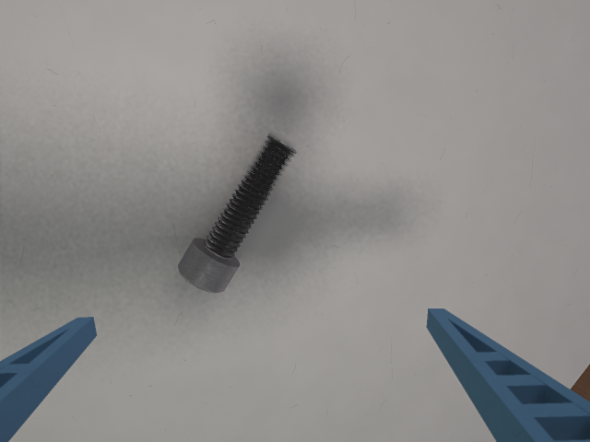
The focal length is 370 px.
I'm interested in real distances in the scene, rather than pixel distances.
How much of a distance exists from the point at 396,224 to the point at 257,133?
118 millimetres

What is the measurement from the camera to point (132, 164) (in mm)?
203

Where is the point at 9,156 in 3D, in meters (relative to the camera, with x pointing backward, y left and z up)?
(-0.186, 0.145, 0.033)

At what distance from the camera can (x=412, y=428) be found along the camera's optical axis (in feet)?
1.069

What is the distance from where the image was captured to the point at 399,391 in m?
0.309

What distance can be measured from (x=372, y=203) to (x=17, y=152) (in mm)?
207

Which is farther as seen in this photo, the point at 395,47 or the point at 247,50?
the point at 395,47

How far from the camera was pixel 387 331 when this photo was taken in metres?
0.287

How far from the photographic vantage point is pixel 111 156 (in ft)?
0.653

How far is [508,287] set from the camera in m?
0.311

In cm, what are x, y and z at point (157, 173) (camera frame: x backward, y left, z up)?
(-20.8, 7.8, 2.7)

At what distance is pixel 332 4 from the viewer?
209mm

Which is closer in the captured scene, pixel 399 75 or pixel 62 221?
pixel 62 221

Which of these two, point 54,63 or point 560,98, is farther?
point 560,98

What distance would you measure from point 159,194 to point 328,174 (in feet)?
0.343

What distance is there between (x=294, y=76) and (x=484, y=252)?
20.3cm

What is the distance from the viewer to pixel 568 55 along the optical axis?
10.36 inches

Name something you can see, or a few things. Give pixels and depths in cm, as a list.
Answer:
- bolt (218,251): 20.6 cm
